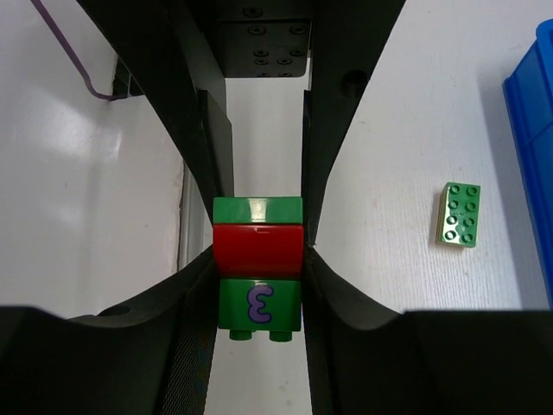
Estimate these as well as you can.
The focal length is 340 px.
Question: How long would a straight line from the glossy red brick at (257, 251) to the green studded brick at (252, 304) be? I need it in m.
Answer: 0.02

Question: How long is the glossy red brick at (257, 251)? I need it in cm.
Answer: 3

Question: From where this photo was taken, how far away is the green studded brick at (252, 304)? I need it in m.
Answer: 0.13

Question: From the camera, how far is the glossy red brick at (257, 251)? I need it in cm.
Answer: 12

